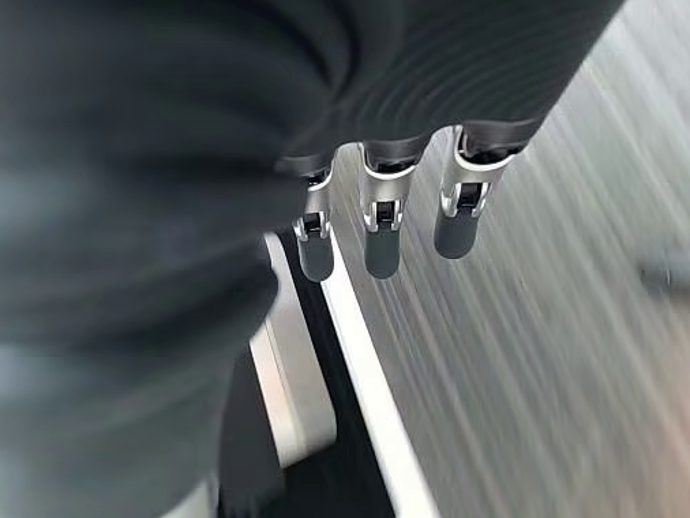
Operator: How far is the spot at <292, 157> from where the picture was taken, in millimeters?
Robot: 92 mm
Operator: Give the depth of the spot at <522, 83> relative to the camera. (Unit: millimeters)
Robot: 88 mm
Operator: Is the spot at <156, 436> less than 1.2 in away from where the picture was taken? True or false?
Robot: False
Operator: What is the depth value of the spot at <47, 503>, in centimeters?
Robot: 6.8 cm
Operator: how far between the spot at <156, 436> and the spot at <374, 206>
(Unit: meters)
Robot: 0.111 m
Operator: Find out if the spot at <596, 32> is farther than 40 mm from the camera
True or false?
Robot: True
